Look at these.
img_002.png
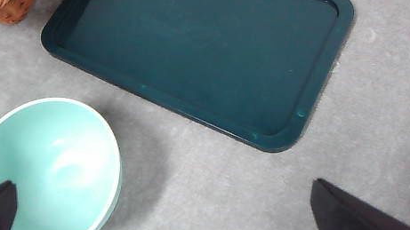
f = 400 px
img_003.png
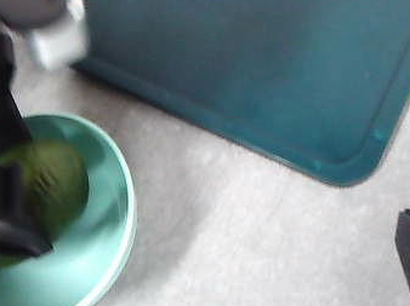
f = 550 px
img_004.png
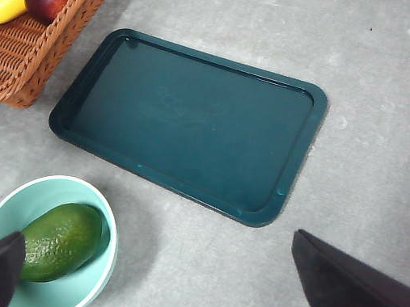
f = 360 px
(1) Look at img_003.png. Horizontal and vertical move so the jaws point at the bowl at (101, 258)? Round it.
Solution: 6 cm to the left and 14 cm down in the gripper's own frame.
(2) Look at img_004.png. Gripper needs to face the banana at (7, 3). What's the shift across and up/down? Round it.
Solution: I'd say 19 cm to the left and 8 cm up.
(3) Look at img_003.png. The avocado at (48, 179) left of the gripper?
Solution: Yes
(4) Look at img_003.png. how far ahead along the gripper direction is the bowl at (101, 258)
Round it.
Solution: 17 cm from the fingertips.
